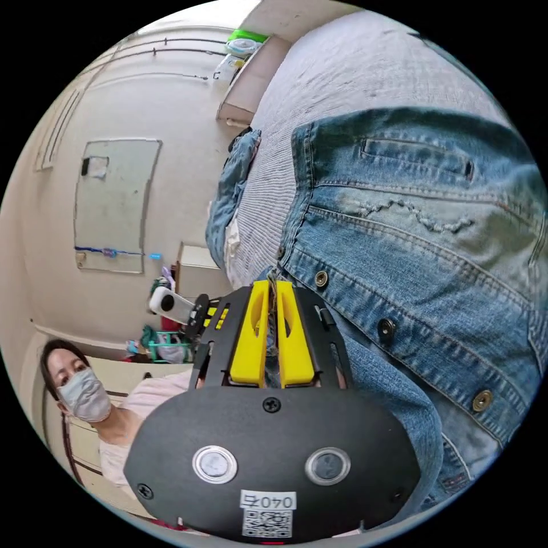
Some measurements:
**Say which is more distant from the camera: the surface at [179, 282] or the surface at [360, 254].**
the surface at [179, 282]

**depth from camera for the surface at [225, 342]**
about 7.0 cm

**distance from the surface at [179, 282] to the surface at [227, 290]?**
about 41.5 cm

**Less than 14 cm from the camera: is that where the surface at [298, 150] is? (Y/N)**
N

